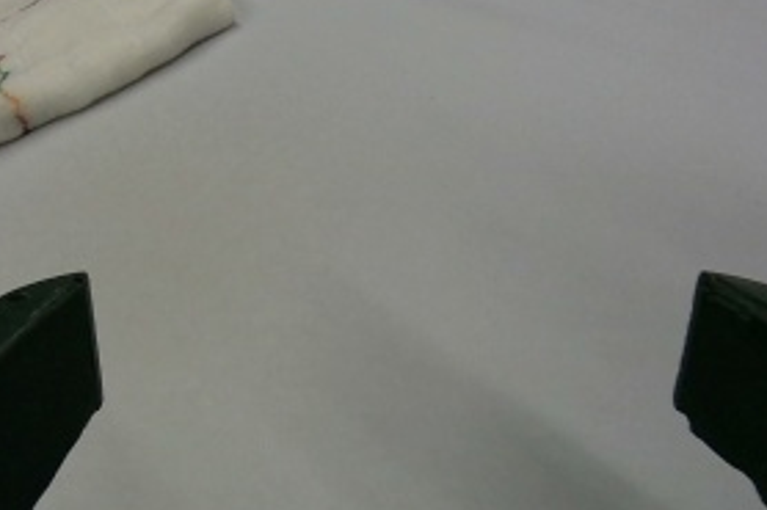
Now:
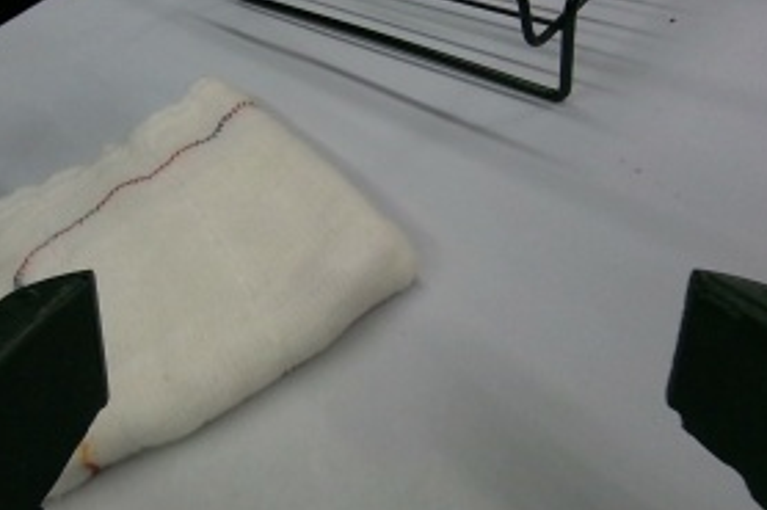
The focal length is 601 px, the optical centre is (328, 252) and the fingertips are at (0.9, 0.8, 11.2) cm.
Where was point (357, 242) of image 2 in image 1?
out of view
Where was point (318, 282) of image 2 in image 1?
[168, 13]
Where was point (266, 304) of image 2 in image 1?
[135, 27]
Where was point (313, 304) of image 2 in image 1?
[163, 24]
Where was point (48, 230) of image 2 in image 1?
out of view
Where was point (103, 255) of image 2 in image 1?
[36, 20]
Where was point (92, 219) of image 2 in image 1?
[32, 7]
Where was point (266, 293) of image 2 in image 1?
[136, 22]
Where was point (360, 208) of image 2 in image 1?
out of view
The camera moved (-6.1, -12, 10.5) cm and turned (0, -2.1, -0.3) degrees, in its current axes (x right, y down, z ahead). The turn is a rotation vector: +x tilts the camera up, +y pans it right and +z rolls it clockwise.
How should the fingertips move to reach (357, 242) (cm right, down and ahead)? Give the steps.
Match in image 1: out of view, so can't triangulate
Depth ≈ 17.9 cm
Right of the camera = (x - centre x) × depth / focal length = (357 - 328) × 17.9 / 601 = 0.9 cm
Down from the camera = (y - centre y) × depth / focal length = (242 - 252) × 17.9 / 601 = -0.3 cm
From the fingertips = (right, down, depth) - fingertips = (0.9, -0.3, 17.9) - (0.9, 0.8, 11.2) = (0.0, -1.1, 6.7) cm
Between the fingers? no
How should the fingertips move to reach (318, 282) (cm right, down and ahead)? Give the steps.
Match in image 1: (168, 13)
Lens distortion: small
Without the rotation = (168, 13) rotated by (0, 2.1, 0.3) degrees = (193, 14)
Disparity in y = 14 - 282 = -268 px
Pixels from centre = 14 - 252 = -238 px
Depth = (focal length × move down - pixels from centre × move ahead) / disparity = (601 × (-12) - (-238) × 10.5) / (-268) = (-7212 - (-2499)) / (-268) = -4713 / (-268) = 17.6 cm
Right of the camera = (x - centre x) × depth / focal length = (318 - 328) × 17.6 / 601 = -0.3 cm
Down from the camera = (y - centre y) × depth / focal length = (282 - 252) × 17.6 / 601 = 0.9 cm
From the fingertips = (right, down, depth) - fingertips = (-0.3, 0.9, 17.6) - (0.9, 0.8, 11.2) = (-1.2, 0.1, 6.4) cm
Between the fingers? no
